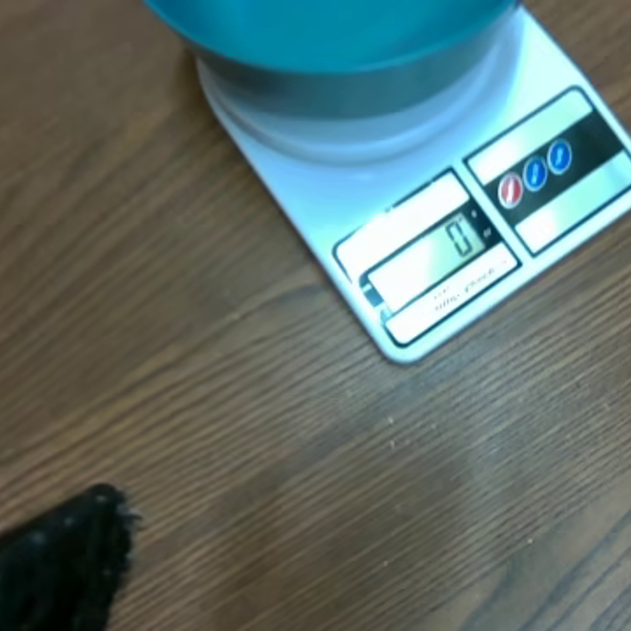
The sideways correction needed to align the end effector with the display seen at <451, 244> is 0.024 m to the right.
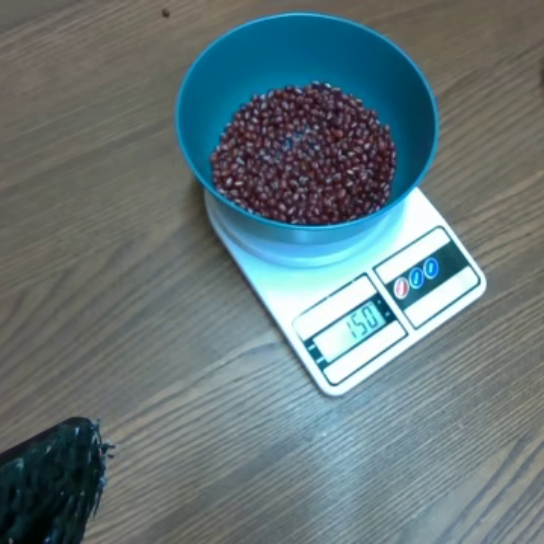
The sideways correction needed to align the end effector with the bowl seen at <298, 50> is 0.032 m to the left.
